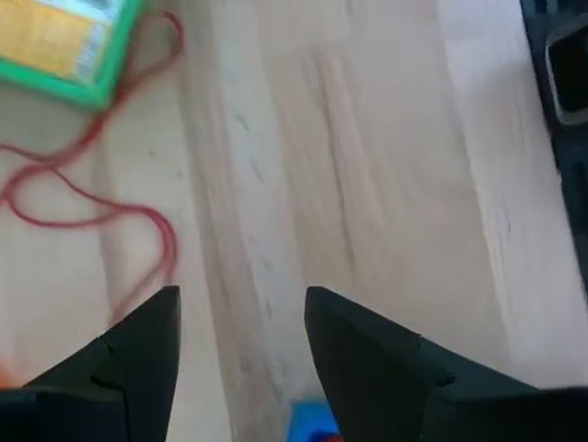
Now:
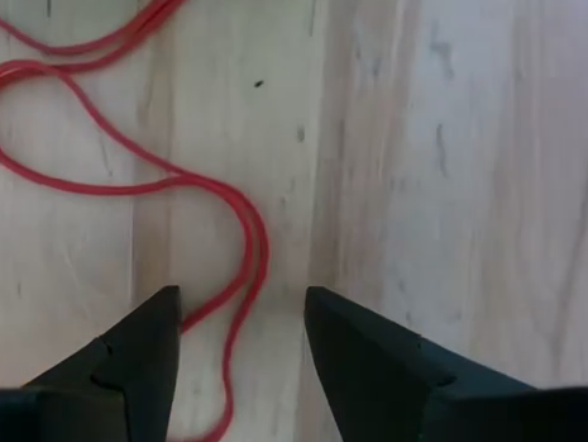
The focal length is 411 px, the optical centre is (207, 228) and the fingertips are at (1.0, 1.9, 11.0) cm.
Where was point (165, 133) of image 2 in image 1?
[108, 188]
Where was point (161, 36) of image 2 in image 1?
[98, 141]
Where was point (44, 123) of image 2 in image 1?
[44, 195]
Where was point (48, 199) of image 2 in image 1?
[50, 236]
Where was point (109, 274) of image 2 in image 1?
[90, 273]
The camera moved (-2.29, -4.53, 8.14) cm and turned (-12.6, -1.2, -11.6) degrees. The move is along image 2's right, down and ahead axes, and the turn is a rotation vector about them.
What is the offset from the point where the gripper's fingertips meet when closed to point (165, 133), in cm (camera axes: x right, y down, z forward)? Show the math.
Same point in image 1: (108, 188)
Lens distortion: small
With the camera's turn undone = (108, 188) rotated by (12.6, 1.2, 11.6) degrees = (132, 75)
Disparity in y = 75 - 133 = -58 px
Pixels from centre = 75 - 228 = -153 px
Depth = (focal length × move down - pixels from centre × move ahead) / disparity = (411 × (-4.53) - (-153) × 8.14) / (-58) = (-1861.83 - (-1245.42)) / (-58) = -616.41 / (-58) = 10.6 cm
Right of the camera = (x - centre x) × depth / focal length = (165 - 207) × 10.6 / 411 = -1.1 cm
Down from the camera = (y - centre y) × depth / focal length = (133 - 228) × 10.6 / 411 = -2.5 cm
Offset = (right, down, depth) - fingertips = (-1.1, -2.5, 10.6) - (1.0, 1.9, 11.0) = (-2.1, -4.4, -0.4) cm
Between the fingers? no
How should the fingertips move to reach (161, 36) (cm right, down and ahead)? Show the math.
Same point in image 1: (98, 141)
Lens distortion: small
With the camera's turn undone = (98, 141) rotated by (12.6, 1.2, 11.6) degrees = (129, 20)
Disparity in x = 129 - 161 = -32 px
Pixels from centre = 129 - 207 = -78 px
Depth = (focal length × move right - pixels from centre × move ahead) / disparity = (411 × (-2.29) - (-78) × 8.14) / (-32) = (-941.19 - (-634.92)) / (-32) = -306.27 / (-32) = 9.6 cm
Right of the camera = (x - centre x) × depth / focal length = (161 - 207) × 9.6 / 411 = -1.1 cm
Down from the camera = (y - centre y) × depth / focal length = (36 - 228) × 9.6 / 411 = -4.5 cm
Offset = (right, down, depth) - fingertips = (-1.1, -4.5, 9.6) - (1.0, 1.9, 11.0) = (-2.1, -6.4, -1.4) cm
Between the fingers? no
